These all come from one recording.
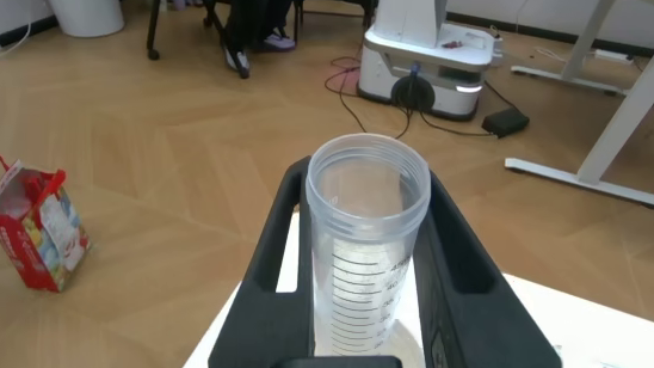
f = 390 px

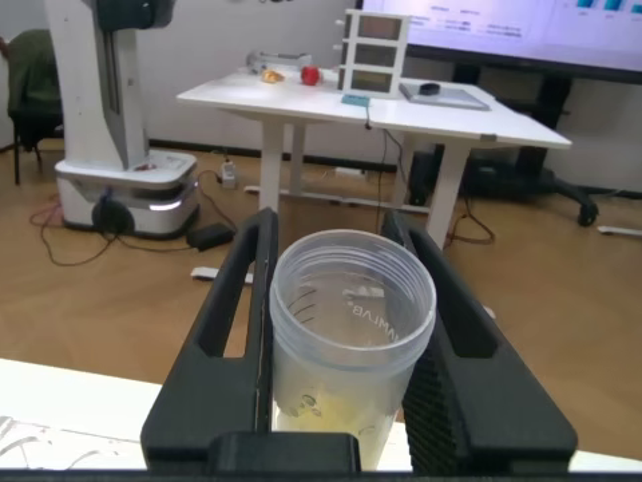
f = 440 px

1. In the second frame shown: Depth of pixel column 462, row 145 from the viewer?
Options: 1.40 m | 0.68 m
1.40 m
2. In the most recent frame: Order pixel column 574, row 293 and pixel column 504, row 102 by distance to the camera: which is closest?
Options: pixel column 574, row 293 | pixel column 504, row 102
pixel column 574, row 293
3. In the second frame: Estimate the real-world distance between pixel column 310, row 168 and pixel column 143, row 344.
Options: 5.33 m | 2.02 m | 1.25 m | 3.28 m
2.02 m
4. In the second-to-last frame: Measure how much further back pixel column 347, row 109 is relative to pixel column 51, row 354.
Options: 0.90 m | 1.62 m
0.90 m
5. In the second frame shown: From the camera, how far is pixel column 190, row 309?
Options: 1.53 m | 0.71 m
1.53 m
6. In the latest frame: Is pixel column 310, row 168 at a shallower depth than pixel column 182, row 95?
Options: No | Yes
No
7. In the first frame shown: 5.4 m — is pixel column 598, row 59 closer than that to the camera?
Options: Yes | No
Yes
